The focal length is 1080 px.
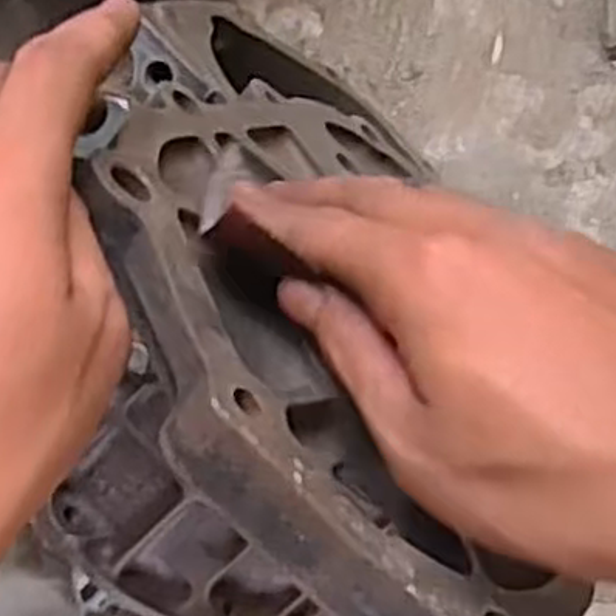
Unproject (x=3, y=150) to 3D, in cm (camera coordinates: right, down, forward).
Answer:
(-6.5, -3.4, 23.5)

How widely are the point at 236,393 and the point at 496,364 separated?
59 millimetres

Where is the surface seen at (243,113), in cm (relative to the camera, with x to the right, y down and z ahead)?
(-2.2, -6.7, 37.5)

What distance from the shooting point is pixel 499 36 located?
62.4 centimetres

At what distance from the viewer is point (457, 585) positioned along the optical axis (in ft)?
0.81

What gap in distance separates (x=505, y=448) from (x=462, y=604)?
1.80 inches

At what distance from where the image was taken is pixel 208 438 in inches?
9.21

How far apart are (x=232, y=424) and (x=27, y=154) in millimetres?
73

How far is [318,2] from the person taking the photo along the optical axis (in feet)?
2.07

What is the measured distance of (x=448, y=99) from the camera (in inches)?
24.76

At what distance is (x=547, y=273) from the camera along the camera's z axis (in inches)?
9.15

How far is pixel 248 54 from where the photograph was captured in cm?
55.9

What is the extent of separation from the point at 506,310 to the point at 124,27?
4.94 inches

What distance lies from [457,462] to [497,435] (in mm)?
11

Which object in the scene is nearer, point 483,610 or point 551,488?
point 551,488

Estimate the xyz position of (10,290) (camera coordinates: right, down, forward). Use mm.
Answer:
(-60, -4, 222)

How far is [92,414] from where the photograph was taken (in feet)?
0.78

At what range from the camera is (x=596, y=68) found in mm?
619

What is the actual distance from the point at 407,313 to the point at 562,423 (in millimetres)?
42
